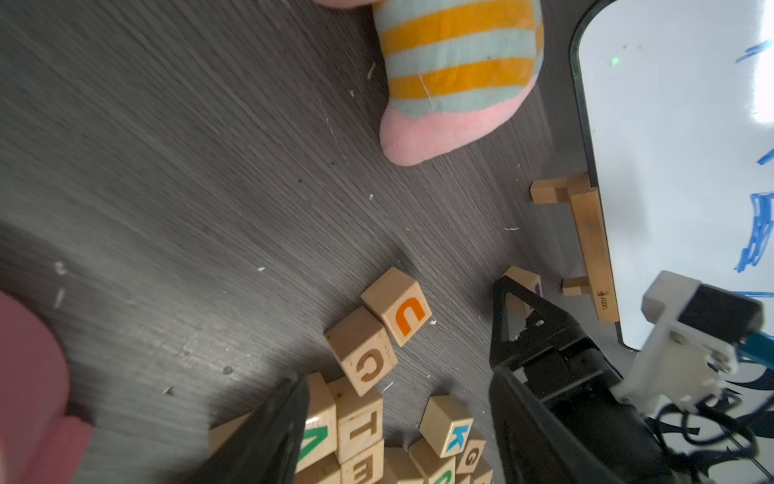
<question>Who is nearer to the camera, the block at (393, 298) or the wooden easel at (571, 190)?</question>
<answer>block</answer>
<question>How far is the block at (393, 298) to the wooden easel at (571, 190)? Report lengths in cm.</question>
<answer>17.8</answer>
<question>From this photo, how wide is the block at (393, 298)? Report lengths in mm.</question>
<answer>30</answer>
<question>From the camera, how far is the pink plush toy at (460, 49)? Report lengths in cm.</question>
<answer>10.5</answer>
